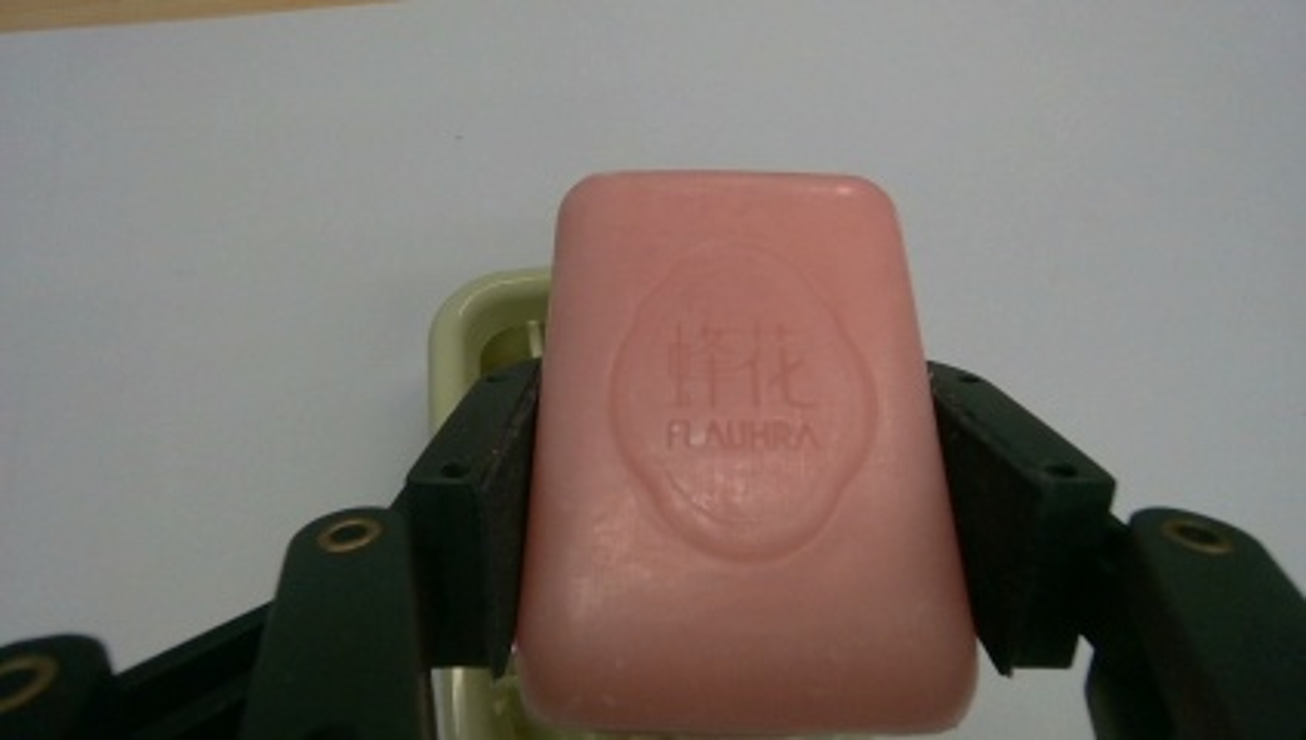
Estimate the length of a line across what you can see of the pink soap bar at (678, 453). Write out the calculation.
Actual span ≈ 4.6 cm
Edges: (537, 453), (937, 453)
Span in the image = 937 − 537 = 400 px
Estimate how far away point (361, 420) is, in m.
0.181
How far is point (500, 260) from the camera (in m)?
0.212
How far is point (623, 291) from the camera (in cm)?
7.9
